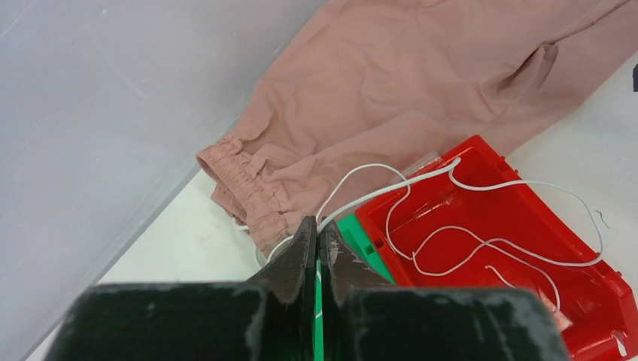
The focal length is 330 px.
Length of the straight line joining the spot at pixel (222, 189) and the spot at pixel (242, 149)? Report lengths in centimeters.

Approx. 5.5 cm

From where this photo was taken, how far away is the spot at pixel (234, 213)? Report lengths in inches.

Approx. 15.0 in

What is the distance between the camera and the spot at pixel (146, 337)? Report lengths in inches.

Approx. 1.2 in

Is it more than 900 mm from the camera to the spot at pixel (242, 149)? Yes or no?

No

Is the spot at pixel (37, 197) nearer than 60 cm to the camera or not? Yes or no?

Yes

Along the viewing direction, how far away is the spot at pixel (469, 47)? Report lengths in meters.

Approx. 0.360 m

